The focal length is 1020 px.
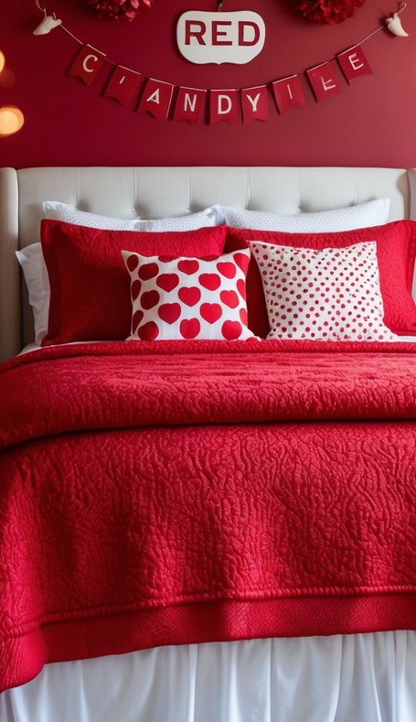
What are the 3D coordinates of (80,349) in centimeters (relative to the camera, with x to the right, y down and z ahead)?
(-34, -3, 271)

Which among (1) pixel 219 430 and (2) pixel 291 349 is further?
(2) pixel 291 349

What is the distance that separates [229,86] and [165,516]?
2.42 meters

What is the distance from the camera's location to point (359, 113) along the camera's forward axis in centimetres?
400

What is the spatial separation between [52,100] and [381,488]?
246 centimetres

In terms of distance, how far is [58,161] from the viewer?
3.91 metres

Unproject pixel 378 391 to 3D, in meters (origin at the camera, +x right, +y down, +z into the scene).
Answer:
(0.35, 0.06, 2.09)

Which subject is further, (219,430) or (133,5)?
(133,5)

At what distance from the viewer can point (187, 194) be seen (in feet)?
12.6

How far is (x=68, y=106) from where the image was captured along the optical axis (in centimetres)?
389

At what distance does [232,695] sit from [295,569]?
27 cm

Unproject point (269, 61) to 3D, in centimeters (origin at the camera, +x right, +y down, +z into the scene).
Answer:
(24, -117, 394)

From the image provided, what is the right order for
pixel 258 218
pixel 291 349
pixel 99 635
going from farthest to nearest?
pixel 258 218 > pixel 291 349 > pixel 99 635

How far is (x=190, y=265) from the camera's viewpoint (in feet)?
10.5

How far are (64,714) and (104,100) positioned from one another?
2563mm

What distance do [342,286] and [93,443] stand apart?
1545 mm

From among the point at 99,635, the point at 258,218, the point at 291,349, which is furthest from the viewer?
the point at 258,218

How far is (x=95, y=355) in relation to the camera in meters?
2.66

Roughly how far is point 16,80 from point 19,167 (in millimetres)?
329

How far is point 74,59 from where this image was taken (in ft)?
12.7

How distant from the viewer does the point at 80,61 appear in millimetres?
3861

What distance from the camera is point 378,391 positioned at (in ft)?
6.84
